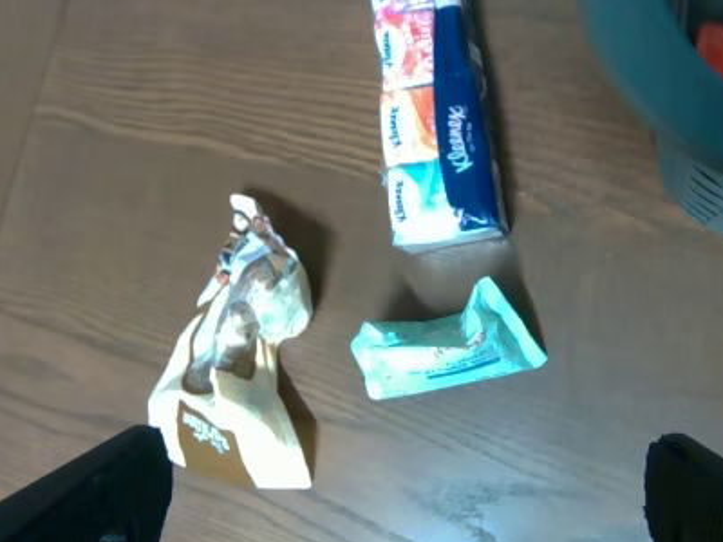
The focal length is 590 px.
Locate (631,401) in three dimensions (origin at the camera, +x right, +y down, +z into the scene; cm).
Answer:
(17.9, 8.7, 37.8)

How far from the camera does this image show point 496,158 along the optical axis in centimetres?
42.9

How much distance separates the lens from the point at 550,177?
413 mm

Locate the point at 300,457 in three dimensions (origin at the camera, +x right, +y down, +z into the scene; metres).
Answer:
(-0.043, 0.136, 0.438)

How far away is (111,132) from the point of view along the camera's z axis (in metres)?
0.567

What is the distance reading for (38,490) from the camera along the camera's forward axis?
7.4cm

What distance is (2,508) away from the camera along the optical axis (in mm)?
70

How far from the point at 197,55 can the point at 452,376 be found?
1.225 feet

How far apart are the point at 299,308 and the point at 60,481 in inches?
14.05

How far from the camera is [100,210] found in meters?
0.560

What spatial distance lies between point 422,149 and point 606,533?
281 millimetres

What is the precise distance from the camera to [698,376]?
0.365 meters

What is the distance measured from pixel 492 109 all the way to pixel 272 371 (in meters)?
0.263

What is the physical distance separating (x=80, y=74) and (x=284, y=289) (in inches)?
13.73

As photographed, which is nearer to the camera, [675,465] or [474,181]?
[675,465]

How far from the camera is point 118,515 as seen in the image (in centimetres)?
8.4

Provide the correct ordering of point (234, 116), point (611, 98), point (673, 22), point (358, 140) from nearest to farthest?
1. point (673, 22)
2. point (611, 98)
3. point (358, 140)
4. point (234, 116)

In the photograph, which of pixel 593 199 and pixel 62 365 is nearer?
pixel 593 199

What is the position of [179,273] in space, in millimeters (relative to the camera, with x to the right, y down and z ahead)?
(-155, 2, 520)

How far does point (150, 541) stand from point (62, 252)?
1.766ft

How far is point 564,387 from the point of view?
15.52 inches

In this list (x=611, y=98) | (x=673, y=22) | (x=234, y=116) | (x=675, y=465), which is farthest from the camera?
(x=234, y=116)

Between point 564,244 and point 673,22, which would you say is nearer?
point 673,22
